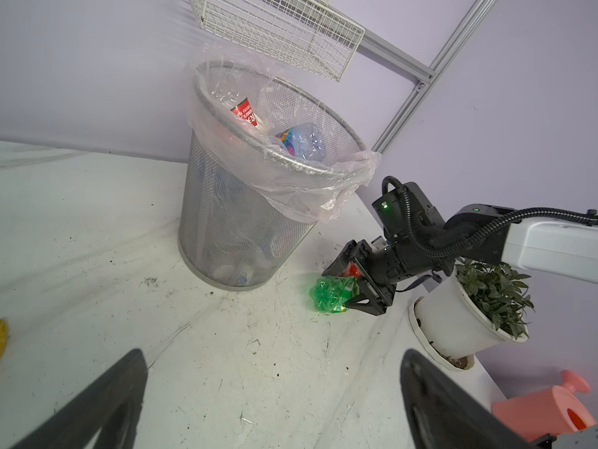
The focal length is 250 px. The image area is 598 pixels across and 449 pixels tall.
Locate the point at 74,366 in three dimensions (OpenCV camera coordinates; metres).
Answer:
(-0.272, 0.161, 0.282)

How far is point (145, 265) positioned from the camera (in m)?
0.401

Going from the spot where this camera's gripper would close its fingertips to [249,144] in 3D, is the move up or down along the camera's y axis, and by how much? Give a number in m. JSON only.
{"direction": "up", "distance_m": 0.124}

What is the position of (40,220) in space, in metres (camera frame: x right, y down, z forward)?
(-0.410, -0.005, 0.362)

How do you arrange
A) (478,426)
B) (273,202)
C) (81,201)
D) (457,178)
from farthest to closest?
(457,178) > (81,201) > (273,202) > (478,426)

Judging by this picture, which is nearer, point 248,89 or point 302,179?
point 302,179

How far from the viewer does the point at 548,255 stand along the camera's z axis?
0.303 meters

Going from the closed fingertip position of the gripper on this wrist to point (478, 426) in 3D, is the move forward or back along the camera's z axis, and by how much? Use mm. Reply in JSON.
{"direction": "back", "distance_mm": 28}

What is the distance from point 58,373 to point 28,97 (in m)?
0.463

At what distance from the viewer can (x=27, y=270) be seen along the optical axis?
31.5 centimetres

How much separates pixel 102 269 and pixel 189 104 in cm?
27.7

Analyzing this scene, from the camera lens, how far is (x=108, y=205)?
436 millimetres

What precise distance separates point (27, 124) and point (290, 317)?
61.7cm

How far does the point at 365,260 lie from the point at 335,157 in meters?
0.175

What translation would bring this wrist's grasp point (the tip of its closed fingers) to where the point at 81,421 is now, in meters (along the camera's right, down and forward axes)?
(-0.045, -0.003, -0.035)

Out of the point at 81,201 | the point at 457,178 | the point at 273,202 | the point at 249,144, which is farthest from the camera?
the point at 457,178

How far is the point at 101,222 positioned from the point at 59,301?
140mm

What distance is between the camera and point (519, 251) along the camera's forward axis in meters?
0.314

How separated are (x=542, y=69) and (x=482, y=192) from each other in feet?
0.901

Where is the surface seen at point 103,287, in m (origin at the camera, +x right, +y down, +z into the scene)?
(-0.291, 0.088, 0.349)

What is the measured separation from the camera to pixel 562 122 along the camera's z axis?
23.59 inches

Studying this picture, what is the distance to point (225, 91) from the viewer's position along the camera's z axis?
15.17 inches

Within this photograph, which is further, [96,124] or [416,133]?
[416,133]

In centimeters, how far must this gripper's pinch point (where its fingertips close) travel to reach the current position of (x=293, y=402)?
35.1

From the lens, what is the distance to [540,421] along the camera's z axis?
494mm

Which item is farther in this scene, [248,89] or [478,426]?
[248,89]

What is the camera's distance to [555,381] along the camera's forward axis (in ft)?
2.020
